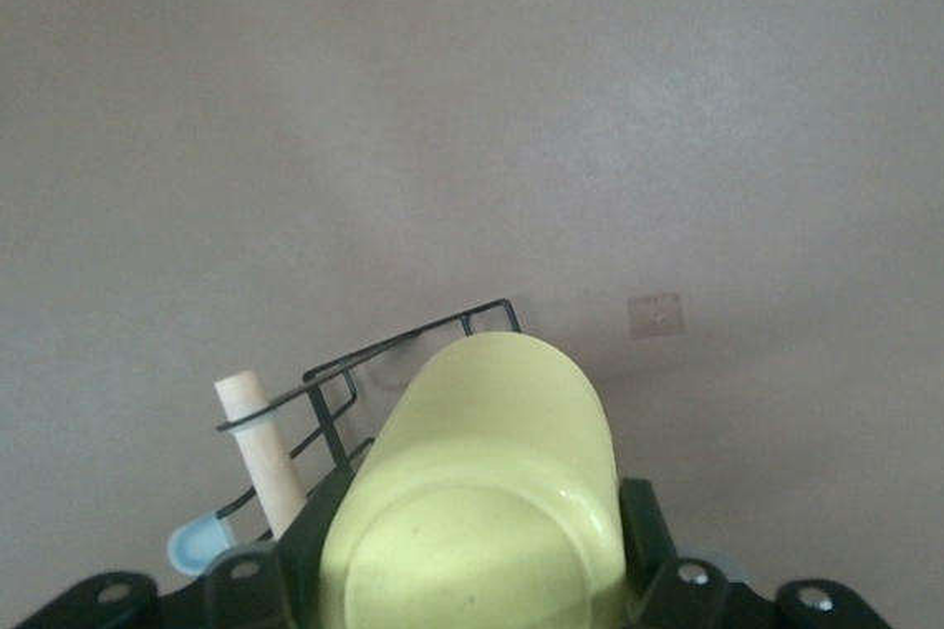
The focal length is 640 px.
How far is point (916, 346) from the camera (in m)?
0.34
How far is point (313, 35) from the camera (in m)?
0.38
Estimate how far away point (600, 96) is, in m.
0.36
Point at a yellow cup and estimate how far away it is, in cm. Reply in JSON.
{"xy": [472, 556], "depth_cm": 11.0}
